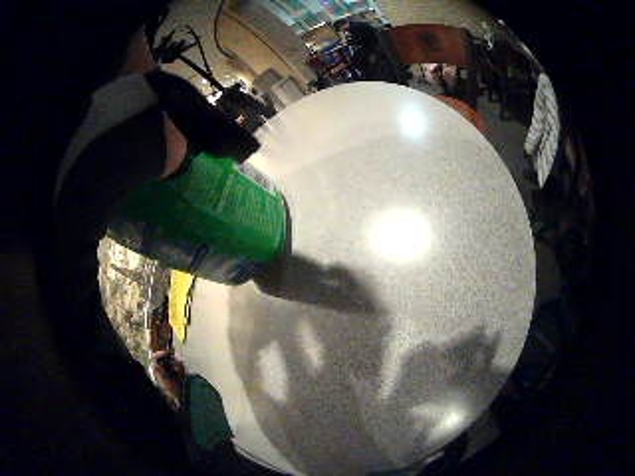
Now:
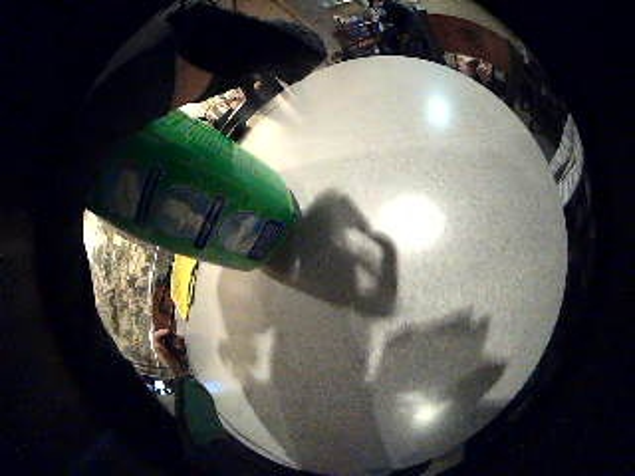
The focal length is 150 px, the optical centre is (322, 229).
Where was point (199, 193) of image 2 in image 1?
moved
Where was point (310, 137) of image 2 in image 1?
[290, 164]
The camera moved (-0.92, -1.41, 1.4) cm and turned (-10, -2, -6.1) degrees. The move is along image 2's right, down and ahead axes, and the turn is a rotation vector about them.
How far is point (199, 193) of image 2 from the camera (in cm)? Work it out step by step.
Same point in image 1: it moved, so can't triangulate
Depth by eye ≈ 4.0 cm
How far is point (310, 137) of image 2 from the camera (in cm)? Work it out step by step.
Same point in image 1: (290, 164)
Lens distortion: too large to triangulate
Depth by eye ≈ 12.2 cm
